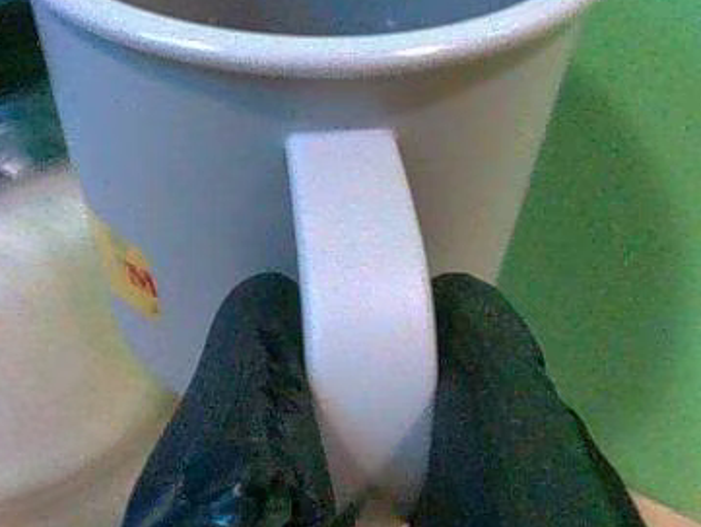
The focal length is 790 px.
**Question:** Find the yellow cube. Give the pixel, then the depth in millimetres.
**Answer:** I can't see the yellow cube here.

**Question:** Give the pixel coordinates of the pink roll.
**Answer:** I don't see a pink roll.

